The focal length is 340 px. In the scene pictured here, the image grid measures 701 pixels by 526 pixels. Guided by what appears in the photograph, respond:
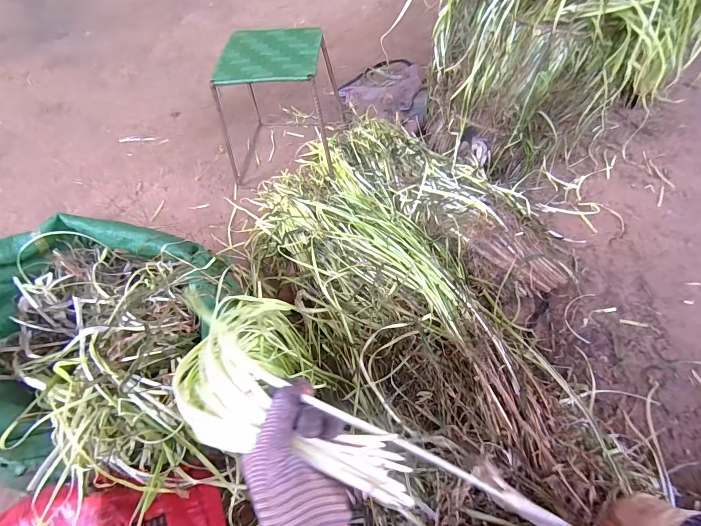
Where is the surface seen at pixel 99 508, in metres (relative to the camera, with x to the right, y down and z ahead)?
(-0.310, 0.303, 0.416)

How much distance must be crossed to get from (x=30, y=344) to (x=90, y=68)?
1540mm

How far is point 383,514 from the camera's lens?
53.6cm

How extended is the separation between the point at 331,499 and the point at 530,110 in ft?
2.83

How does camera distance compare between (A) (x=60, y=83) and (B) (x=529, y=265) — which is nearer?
(B) (x=529, y=265)

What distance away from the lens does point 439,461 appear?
1.071 ft

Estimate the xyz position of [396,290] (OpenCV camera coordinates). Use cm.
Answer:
(8.9, 5.3, 65.3)

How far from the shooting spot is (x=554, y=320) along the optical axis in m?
0.72

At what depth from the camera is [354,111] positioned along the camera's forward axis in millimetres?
1008

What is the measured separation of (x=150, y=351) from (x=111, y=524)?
211mm

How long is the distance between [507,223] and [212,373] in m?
0.71

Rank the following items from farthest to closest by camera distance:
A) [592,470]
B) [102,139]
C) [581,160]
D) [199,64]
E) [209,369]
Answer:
[199,64] > [102,139] > [581,160] > [592,470] > [209,369]

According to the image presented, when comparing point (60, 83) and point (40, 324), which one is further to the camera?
point (60, 83)

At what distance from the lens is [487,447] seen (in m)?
0.50

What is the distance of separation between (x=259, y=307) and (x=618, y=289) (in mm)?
784

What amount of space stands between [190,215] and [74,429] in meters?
0.66

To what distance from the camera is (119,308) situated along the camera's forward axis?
18.99 inches

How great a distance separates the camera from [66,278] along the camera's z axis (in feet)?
1.98

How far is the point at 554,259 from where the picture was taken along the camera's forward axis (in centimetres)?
74.9

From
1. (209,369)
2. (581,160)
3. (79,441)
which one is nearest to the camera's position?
(209,369)

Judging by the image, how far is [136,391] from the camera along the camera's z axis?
15.58 inches

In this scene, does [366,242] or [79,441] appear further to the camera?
[366,242]

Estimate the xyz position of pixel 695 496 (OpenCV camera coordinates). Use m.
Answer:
(0.565, 0.382, 0.553)
